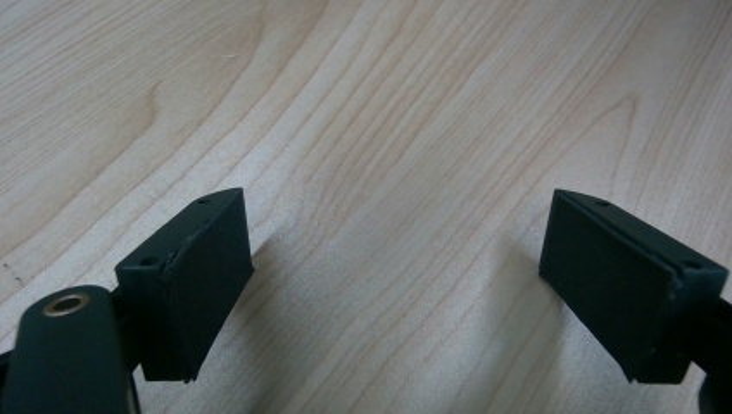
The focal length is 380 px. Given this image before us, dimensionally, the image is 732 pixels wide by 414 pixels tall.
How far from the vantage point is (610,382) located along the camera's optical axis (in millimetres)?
89

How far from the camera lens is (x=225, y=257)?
7.8 cm

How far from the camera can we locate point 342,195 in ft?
0.367

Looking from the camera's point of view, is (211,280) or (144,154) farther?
(144,154)

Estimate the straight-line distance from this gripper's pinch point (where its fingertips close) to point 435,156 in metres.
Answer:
0.027

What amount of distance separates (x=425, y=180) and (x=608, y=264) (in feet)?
0.178

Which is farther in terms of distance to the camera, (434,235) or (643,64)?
(643,64)

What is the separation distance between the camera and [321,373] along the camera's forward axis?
90mm

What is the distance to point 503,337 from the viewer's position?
0.094 m

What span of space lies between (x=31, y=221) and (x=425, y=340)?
117mm

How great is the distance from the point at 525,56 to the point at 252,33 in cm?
10.3

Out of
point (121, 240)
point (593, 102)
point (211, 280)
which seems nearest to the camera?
point (211, 280)

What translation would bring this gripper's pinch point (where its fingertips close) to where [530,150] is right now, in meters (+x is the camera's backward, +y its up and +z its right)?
(-0.006, 0.025, 0.043)

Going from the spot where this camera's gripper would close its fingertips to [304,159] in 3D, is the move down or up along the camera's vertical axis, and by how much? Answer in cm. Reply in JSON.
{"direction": "up", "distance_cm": 2.2}

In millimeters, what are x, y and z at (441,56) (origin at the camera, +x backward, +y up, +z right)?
(-138, 56, 28)

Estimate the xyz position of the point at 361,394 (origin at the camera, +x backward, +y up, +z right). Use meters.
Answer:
(-0.088, -0.044, -0.001)

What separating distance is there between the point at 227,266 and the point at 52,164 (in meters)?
0.083

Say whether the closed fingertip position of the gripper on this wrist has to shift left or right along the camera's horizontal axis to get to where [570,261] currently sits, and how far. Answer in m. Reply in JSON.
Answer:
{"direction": "right", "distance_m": 0.036}

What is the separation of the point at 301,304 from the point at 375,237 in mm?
27

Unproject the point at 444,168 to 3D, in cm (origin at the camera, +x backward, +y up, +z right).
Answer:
(-11.6, 1.2, 2.4)

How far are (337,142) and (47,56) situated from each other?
0.116 m

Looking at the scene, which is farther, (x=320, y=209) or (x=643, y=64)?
(x=643, y=64)

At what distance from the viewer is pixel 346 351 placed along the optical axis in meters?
0.093

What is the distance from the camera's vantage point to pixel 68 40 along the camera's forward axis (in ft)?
0.463

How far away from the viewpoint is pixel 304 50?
13.9 cm

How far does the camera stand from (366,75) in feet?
0.437

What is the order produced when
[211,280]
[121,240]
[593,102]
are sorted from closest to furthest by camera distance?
[211,280]
[121,240]
[593,102]
